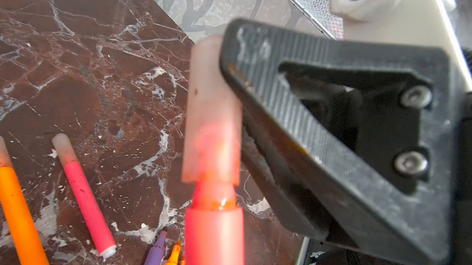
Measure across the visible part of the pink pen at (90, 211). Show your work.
Actual size ≈ 13.5 cm
Edges: (56, 134), (110, 256)
Size in the image = √((110 − 56)² + (256 − 134)²) = 133 px
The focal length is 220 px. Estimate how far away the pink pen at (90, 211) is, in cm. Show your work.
Depth = focal length × actual size / size in the image = 220 × 13.5 / 133 = 22.3 cm
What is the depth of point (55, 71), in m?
0.296
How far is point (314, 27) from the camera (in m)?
0.478
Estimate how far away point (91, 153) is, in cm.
26.2
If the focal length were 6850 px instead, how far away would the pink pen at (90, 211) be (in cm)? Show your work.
Depth = focal length × actual size / size in the image = 6850 × 13.5 / 133 = 695.3 cm
